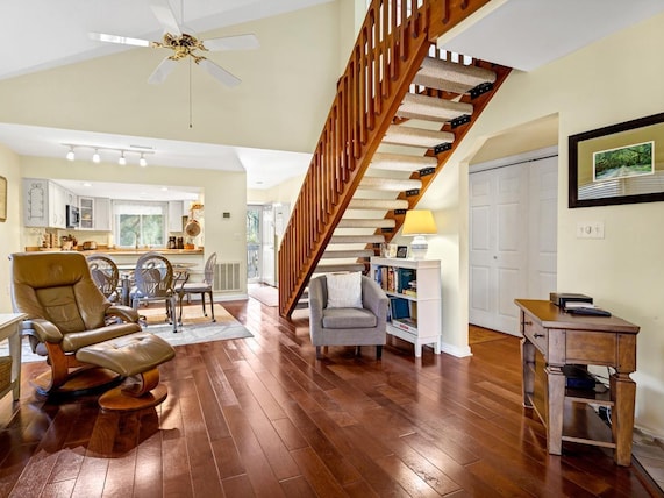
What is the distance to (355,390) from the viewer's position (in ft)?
9.25

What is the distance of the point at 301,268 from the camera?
15.0 ft

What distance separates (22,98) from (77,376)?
127 inches

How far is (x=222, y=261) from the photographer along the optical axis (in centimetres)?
679

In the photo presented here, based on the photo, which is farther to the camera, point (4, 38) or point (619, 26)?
point (4, 38)

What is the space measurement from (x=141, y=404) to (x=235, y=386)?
0.69m

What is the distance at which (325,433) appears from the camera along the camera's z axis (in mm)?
2180

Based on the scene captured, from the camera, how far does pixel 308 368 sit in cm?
329

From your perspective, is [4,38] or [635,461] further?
[4,38]

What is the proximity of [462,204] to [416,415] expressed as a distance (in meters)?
2.05

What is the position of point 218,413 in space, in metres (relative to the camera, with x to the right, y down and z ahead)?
(-0.78, 1.12, 2.41)

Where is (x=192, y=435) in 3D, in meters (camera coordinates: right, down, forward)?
(-0.84, 1.12, 2.13)

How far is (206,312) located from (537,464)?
4824mm

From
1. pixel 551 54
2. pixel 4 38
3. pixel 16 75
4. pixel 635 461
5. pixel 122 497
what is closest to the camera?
pixel 122 497

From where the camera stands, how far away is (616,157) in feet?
7.63

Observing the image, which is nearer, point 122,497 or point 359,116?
point 122,497

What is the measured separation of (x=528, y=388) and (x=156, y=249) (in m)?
6.95

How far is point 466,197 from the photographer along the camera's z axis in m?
3.61

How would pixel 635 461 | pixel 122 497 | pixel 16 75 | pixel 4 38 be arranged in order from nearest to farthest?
pixel 122 497 → pixel 635 461 → pixel 4 38 → pixel 16 75

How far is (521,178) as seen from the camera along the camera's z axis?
4.35m

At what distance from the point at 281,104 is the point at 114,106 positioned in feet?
7.03

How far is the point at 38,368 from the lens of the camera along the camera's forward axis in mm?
3207

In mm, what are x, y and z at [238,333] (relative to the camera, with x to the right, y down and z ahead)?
(-1162, 1047, 4429)
